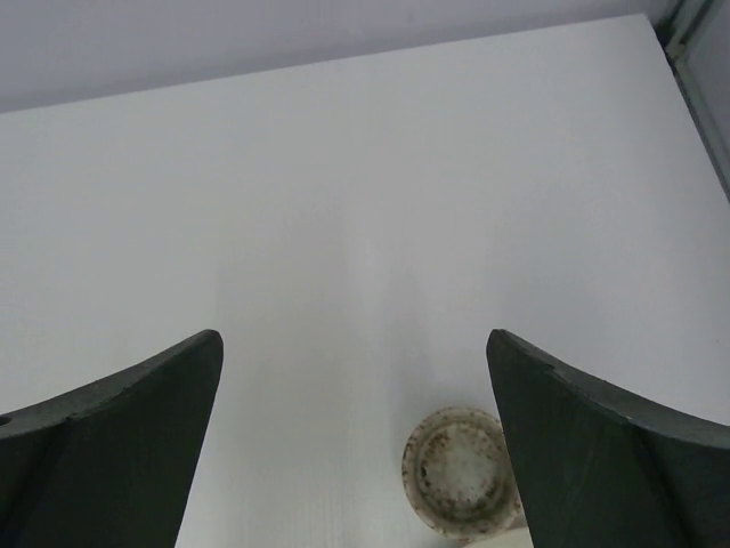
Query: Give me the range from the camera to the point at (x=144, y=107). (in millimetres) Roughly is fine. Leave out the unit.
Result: 446
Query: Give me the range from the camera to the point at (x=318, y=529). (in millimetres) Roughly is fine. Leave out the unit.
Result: 288
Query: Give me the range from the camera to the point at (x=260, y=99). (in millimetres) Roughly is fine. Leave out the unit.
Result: 429
